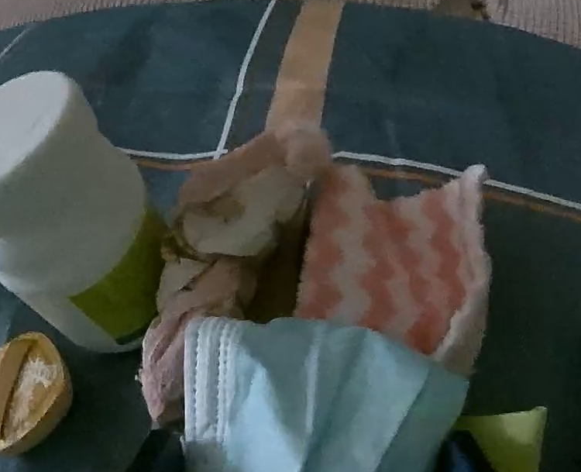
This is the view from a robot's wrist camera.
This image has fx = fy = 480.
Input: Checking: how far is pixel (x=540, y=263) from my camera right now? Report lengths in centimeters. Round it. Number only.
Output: 18
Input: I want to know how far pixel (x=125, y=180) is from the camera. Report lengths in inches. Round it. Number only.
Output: 5
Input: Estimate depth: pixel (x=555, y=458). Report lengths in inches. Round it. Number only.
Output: 5
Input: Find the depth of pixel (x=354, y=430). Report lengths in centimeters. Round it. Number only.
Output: 10
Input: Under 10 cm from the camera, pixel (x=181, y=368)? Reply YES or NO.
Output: NO.
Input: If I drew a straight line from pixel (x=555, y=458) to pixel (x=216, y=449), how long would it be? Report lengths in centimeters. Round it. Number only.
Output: 12
